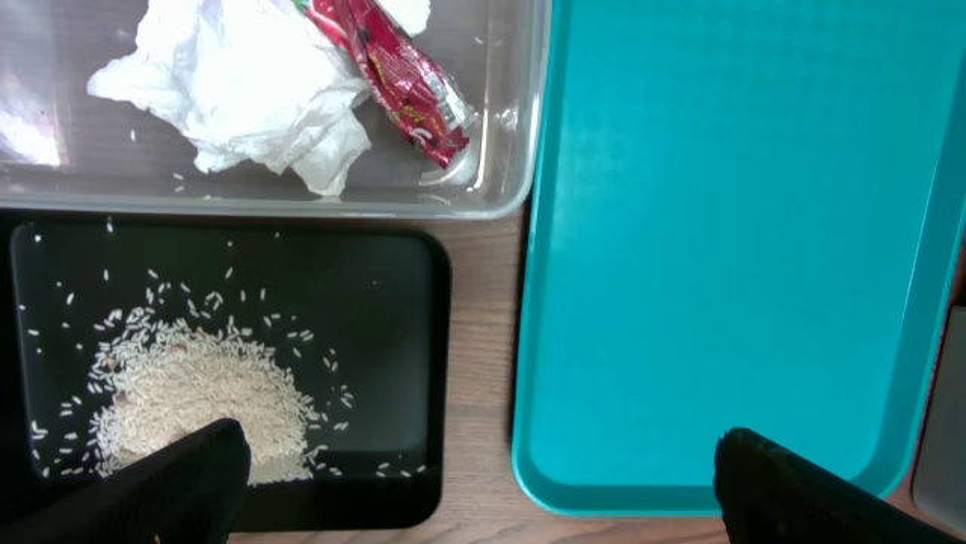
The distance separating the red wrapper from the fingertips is 221 millimeters.
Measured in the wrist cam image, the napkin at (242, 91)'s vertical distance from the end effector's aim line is 47 millimeters up.
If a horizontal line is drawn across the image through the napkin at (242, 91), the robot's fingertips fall below it.
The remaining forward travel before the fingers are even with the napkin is 184 millimeters.
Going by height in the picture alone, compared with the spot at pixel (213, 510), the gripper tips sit higher.
